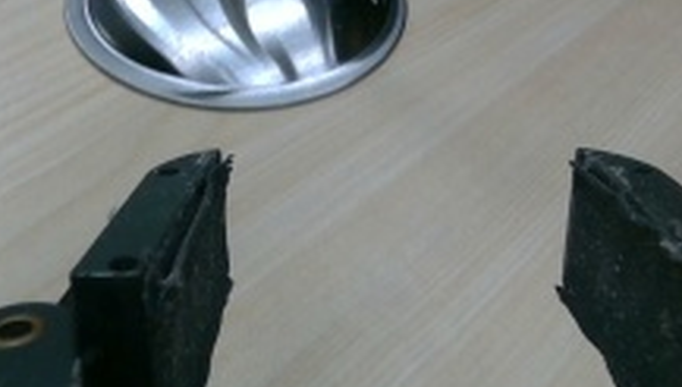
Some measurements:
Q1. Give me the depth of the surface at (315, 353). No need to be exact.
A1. 20 cm from the camera.

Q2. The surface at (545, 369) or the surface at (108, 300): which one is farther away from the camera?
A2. The surface at (545, 369), I'd say.

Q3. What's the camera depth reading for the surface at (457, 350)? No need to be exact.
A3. 20 cm.

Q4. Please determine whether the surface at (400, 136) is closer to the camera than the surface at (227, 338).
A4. no

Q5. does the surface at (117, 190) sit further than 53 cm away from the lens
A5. no

